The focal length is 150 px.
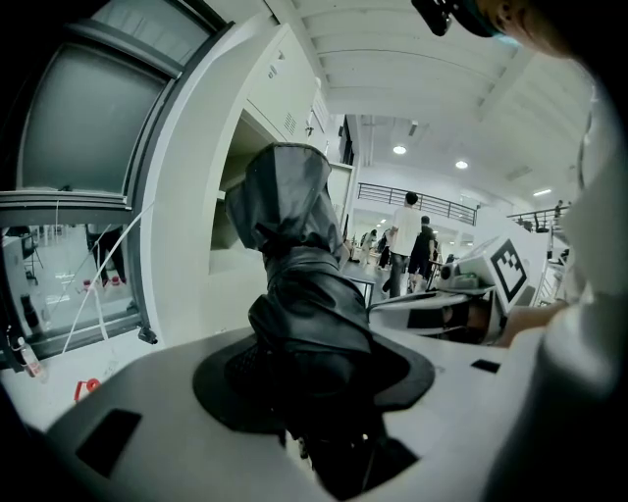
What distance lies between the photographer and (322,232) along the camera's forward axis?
11.1 centimetres

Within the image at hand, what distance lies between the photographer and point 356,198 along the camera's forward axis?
18.335 feet

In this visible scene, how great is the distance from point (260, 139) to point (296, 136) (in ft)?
0.565

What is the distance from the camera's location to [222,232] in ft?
2.125

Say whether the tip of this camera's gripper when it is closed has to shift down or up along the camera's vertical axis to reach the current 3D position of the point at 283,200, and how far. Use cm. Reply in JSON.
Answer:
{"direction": "up", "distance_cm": 8.4}

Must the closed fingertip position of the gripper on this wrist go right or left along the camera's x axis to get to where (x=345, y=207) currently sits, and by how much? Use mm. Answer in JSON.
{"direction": "right", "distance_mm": 109}

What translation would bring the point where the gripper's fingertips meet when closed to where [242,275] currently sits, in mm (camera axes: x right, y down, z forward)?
(-225, 20, 310)

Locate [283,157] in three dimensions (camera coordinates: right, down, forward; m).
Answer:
(-0.020, -0.061, 0.086)

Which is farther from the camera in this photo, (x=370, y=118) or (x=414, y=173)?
(x=414, y=173)

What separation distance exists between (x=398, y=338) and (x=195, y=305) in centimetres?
39.5

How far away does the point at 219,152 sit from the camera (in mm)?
253

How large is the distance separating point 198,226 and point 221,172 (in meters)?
0.131

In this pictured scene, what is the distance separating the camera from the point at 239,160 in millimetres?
596

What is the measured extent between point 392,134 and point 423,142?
1.235m

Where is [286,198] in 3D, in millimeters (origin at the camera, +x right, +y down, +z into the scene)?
(-18, -32, 88)

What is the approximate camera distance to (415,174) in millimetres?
5016

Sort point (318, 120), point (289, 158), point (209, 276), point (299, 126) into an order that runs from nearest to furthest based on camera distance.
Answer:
point (289, 158), point (209, 276), point (299, 126), point (318, 120)

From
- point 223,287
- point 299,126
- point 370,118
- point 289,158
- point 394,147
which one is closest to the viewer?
point 289,158

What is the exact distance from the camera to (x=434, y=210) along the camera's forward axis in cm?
495.3

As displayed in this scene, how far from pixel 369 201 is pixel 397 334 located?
6.147 m

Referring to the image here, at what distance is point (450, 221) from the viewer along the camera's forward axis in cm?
465.8

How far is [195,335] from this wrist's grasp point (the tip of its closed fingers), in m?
0.387

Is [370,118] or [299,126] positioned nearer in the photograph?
[299,126]

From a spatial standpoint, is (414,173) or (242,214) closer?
(242,214)

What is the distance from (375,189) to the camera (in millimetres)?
5446

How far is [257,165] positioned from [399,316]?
17.6cm

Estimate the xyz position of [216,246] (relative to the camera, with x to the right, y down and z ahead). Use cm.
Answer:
(-47.1, -2.1, 63.7)
